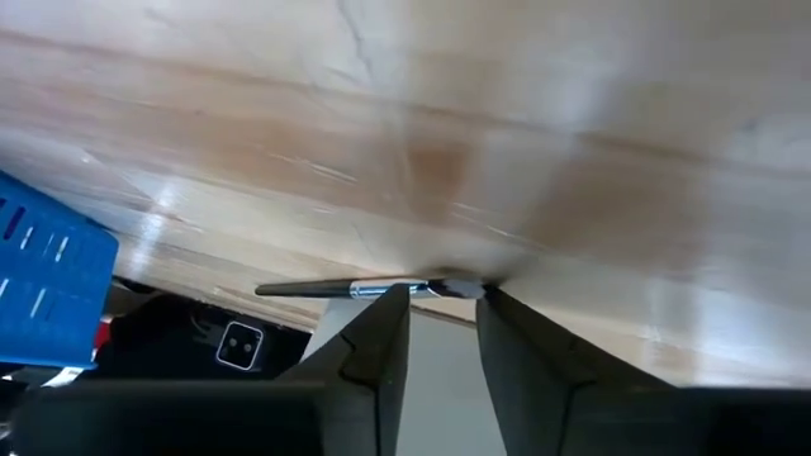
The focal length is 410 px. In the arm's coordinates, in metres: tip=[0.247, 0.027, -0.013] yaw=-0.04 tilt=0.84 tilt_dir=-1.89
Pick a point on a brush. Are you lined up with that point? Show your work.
Brush: at (361, 290)
Where the gripper would land, going straight down: (450, 285)
Error right in the picture ~ -0.029 m
Error up in the picture ~ -0.034 m
Picture right, in the arm's axes = (cos(yaw), sin(yaw)) = (cos(-0.04), sin(-0.04)) = (0.999, -0.040)
Picture up, in the arm's axes = (-sin(yaw), cos(yaw)) = (0.040, 0.999)
Move = error right * picture right + error up * picture up = -0.029 * (0.999, -0.040) + (-0.034) * (0.040, 0.999) = (-0.030, -0.033) m
New position = tip + move = (0.247, 0.027) + (-0.030, -0.033) = (0.217, -0.006) m
Distance to move = sqrt((-0.030)**2 + (-0.033)**2) = 0.045 m
Lined up (within 0.02 m)? 0.045 >= 0.02, so no
